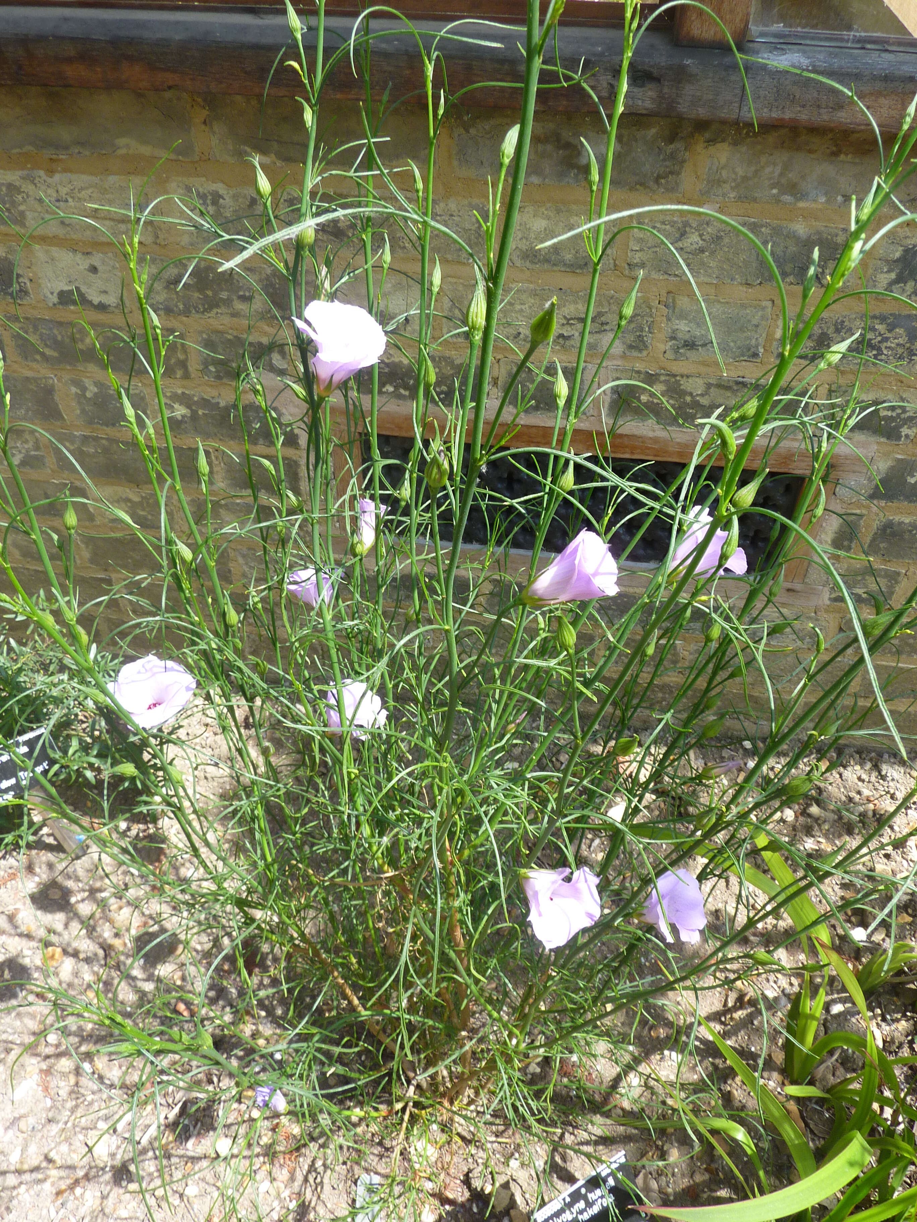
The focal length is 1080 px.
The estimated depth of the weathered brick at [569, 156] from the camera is 100.6 cm.
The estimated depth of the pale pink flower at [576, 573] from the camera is 63.0 cm.
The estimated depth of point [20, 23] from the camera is 101.3 cm.
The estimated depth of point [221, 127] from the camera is 103.9 cm.
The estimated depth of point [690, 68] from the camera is 94.4 cm.
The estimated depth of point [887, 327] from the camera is 105.1 cm.
